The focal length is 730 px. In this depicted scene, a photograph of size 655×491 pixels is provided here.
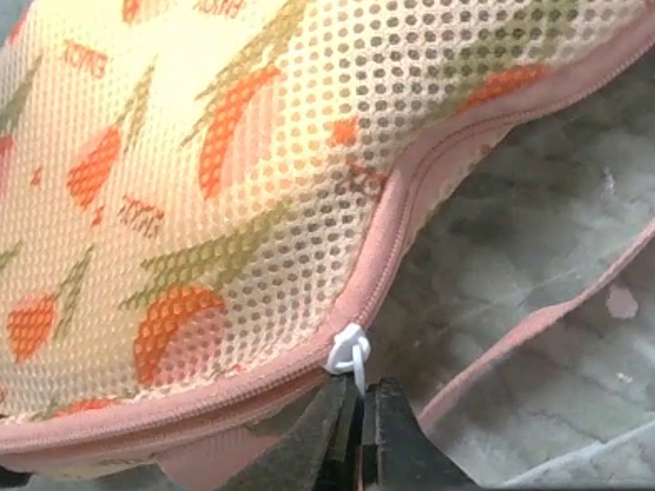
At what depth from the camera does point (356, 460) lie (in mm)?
101

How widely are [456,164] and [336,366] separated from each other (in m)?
0.053

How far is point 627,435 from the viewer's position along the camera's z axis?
6.06 inches

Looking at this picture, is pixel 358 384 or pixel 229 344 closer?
pixel 358 384

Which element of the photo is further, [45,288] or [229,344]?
[45,288]

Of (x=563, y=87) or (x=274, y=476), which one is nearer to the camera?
(x=274, y=476)

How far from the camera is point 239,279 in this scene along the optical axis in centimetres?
16.0

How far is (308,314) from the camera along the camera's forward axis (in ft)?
0.509

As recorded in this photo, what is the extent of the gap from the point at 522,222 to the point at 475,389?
0.141ft

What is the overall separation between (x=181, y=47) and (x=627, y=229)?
11.7 centimetres

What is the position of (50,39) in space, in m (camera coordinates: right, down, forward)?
(-0.080, -0.060, 0.225)

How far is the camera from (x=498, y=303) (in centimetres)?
17.6

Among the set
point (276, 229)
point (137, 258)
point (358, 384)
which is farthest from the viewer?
point (137, 258)

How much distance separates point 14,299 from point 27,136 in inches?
1.93

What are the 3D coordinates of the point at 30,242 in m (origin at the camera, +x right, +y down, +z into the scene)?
(-0.081, 0.000, 0.207)

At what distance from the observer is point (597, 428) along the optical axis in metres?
0.158

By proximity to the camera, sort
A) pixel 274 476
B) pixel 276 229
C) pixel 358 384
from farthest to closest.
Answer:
pixel 276 229 > pixel 358 384 > pixel 274 476

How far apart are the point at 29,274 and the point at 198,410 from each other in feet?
0.259

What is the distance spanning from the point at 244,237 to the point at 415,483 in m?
0.087

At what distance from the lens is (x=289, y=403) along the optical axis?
0.153 metres

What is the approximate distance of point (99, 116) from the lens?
0.202 meters

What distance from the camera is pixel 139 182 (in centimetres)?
18.4

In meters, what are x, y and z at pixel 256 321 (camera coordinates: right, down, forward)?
(-0.015, 0.017, 0.160)
